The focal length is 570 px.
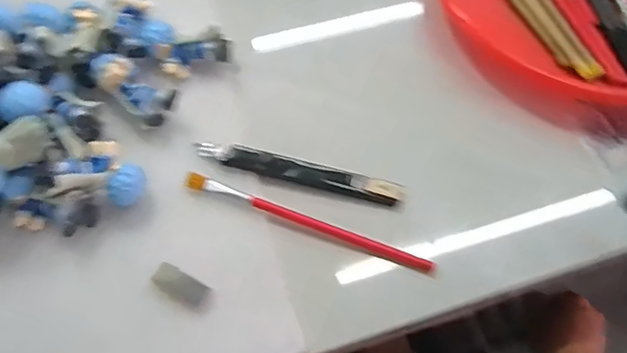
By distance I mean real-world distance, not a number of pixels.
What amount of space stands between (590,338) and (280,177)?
1.063 feet

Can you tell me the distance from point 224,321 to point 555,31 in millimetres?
328

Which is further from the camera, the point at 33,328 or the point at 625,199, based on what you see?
the point at 625,199

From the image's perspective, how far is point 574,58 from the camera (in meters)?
0.43

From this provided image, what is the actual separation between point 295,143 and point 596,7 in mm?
260

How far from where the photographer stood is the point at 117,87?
37.7cm

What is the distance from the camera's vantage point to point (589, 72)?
41.9 centimetres

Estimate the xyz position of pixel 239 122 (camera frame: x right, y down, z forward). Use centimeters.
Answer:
(-5.3, -3.8, 40.8)

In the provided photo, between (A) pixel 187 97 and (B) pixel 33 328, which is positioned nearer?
(B) pixel 33 328

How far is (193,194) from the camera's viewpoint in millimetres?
370

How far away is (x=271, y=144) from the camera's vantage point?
41.4 centimetres

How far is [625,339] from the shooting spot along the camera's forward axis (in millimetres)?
597

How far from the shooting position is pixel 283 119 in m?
0.42

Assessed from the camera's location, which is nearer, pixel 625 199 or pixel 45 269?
pixel 45 269

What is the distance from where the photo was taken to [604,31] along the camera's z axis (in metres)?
0.44

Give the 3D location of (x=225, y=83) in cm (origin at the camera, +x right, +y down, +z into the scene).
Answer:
(-6.3, -6.7, 41.1)

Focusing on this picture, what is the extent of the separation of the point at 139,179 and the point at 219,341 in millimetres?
112

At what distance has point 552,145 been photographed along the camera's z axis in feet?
1.33

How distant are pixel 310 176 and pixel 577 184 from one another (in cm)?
18.5

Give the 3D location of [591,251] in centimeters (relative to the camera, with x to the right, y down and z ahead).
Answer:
(18.1, 4.9, 37.3)

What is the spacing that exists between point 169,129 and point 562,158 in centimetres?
27.4
